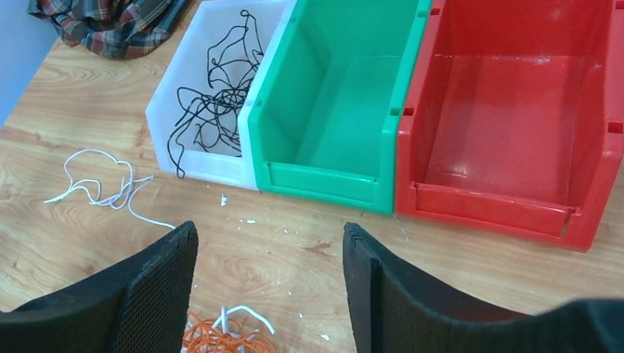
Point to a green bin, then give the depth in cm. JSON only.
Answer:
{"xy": [333, 99], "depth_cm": 40.0}

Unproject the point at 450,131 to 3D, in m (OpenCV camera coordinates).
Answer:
(0.116, -0.038, 0.342)

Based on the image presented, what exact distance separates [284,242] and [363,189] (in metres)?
0.094

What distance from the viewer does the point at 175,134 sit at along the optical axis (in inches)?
15.80

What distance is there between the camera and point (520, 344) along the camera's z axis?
0.146ft

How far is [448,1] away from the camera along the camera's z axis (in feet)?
1.028

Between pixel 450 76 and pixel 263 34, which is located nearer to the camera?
pixel 450 76

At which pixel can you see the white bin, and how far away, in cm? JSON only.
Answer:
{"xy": [176, 127], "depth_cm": 40.0}

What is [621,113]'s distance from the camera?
0.231m

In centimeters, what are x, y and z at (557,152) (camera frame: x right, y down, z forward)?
(18.2, -1.7, 30.6)

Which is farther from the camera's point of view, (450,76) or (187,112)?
(187,112)

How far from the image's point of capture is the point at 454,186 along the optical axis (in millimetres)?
320

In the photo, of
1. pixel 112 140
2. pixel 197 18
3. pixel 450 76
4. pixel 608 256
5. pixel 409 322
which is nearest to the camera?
pixel 409 322

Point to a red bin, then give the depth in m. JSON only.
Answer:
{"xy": [519, 109], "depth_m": 0.331}

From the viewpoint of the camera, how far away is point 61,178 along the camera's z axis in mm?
502

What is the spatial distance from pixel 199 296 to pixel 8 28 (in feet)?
2.014

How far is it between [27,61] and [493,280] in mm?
786

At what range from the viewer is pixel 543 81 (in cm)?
33.5

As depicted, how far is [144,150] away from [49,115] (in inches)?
9.06

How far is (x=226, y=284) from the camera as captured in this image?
1.162 ft
